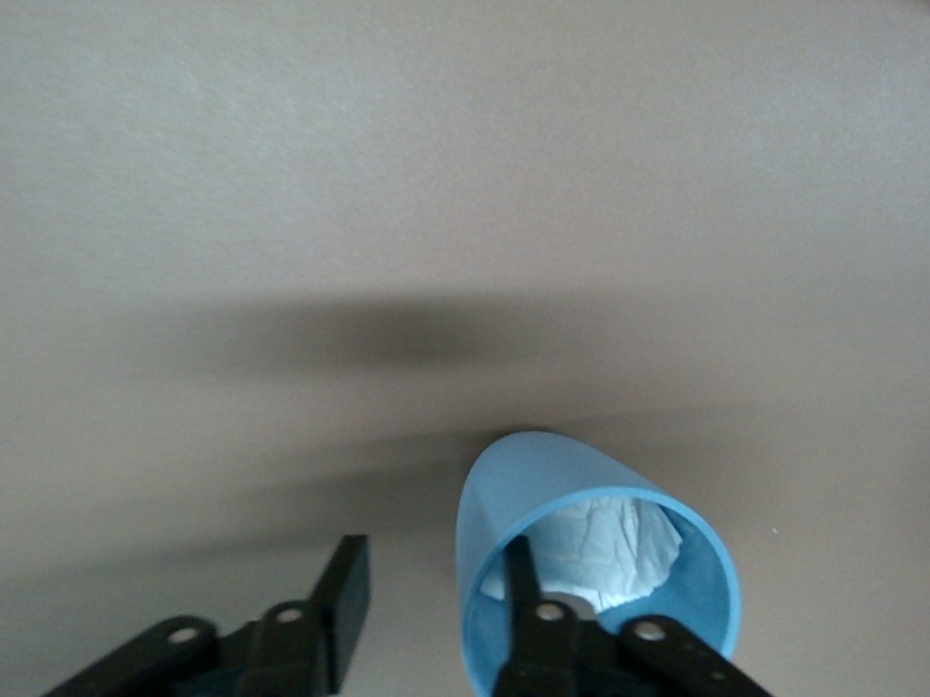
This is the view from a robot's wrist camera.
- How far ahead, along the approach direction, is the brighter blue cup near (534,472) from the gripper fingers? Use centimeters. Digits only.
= 2.5
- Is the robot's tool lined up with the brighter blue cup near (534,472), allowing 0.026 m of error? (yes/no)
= no
